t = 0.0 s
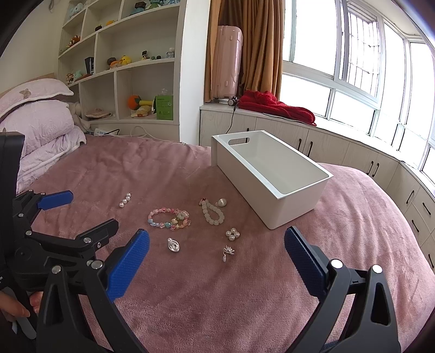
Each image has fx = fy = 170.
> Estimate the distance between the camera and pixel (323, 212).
From the lens, pixel (323, 212) is about 35.2 cm away.
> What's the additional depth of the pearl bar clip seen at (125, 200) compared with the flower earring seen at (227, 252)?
Depth-wise, the pearl bar clip seen at (125, 200) exceeds the flower earring seen at (227, 252) by 8.4 cm.
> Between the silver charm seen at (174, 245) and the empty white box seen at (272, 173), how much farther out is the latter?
The depth gap between the silver charm seen at (174, 245) and the farther empty white box seen at (272, 173) is 21.0 cm.
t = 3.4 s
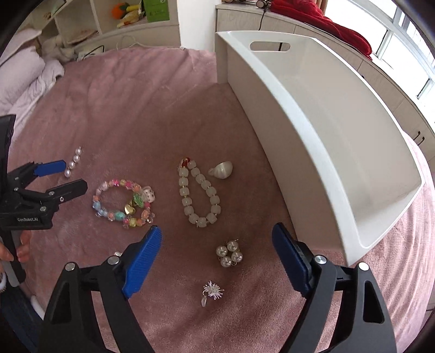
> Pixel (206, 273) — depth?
The distance between the camera and pixel (206, 273) comes out to 15.0 cm.
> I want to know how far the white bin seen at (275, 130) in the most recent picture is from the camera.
The estimated depth of the white bin seen at (275, 130) in the most recent picture from the camera is 14.7 cm.
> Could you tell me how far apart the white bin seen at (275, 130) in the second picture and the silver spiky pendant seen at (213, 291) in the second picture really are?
The vector from the white bin seen at (275, 130) in the second picture to the silver spiky pendant seen at (213, 291) in the second picture has a length of 16.8 cm.
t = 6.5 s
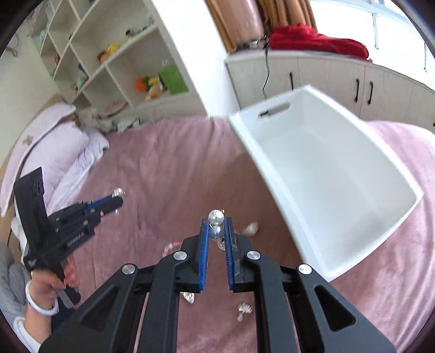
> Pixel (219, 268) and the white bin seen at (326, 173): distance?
distance from pixel (219, 268) to the white bin seen at (326, 173) is roughly 24.8 cm
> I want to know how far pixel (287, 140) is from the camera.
The photo places pixel (287, 140) at a depth of 33.3 cm.
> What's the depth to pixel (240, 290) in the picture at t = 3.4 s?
In camera coordinates, pixel (240, 290) in the picture at t = 3.4 s has a depth of 14.0 cm.
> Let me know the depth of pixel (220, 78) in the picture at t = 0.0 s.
From the lens, pixel (220, 78) in the picture at t = 0.0 s is about 101.7 cm away.
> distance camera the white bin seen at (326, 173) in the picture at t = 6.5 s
Along the camera's viewing axis, the white bin seen at (326, 173) in the picture at t = 6.5 s is 25.8 cm out.
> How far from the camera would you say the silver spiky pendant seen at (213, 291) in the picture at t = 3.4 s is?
The silver spiky pendant seen at (213, 291) in the picture at t = 3.4 s lies at roughly 13.9 cm from the camera.
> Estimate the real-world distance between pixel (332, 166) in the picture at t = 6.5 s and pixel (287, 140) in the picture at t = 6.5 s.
As the crow flies, pixel (332, 166) in the picture at t = 6.5 s to pixel (287, 140) in the picture at t = 6.5 s is 11.3 cm.
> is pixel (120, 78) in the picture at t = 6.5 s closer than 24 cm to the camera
no
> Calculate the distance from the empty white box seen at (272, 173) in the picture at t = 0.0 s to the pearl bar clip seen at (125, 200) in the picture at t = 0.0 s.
As the crow flies, the empty white box seen at (272, 173) in the picture at t = 0.0 s to the pearl bar clip seen at (125, 200) in the picture at t = 0.0 s is 41.8 cm.
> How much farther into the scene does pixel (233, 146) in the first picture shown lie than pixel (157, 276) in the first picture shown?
Relative to the camera, pixel (233, 146) in the first picture shown is deeper than pixel (157, 276) in the first picture shown by 28.7 cm.
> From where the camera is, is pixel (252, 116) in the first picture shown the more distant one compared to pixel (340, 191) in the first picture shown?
yes
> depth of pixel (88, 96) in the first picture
Along the camera's viewing axis, pixel (88, 96) in the first picture is 76.8 cm out.
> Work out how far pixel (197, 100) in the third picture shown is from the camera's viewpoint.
Looking through the camera, pixel (197, 100) in the third picture shown is about 56.6 cm away.
